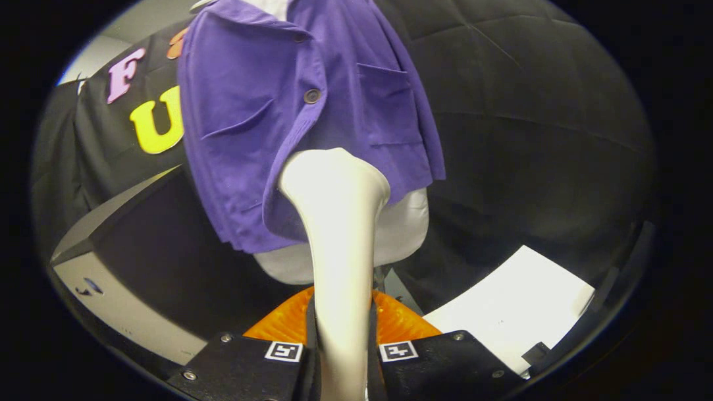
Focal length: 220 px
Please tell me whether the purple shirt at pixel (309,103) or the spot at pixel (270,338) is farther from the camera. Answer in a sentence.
The purple shirt at pixel (309,103) lies farther out.
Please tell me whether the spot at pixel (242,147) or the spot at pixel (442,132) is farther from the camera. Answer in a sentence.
The spot at pixel (442,132) lies farther out.
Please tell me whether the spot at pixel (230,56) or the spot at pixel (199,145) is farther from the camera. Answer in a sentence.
The spot at pixel (199,145) lies farther out.
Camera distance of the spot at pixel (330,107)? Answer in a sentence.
The camera is 26.0 centimetres from the spot at pixel (330,107).
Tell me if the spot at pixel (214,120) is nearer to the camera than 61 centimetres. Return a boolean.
True
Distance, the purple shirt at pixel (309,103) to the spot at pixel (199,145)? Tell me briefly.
About 19.4 centimetres apart.
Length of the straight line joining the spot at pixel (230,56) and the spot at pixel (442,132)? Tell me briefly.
Close to 75.5 centimetres.
